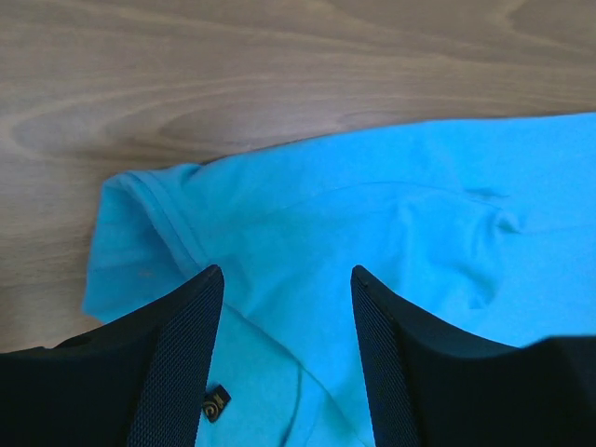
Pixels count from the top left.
How far is the fingertip position from the turquoise cloth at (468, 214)?
It measures 0.159 m.
Say how far the tool tip is from the black size tag.
0.097 m from the fingertips.
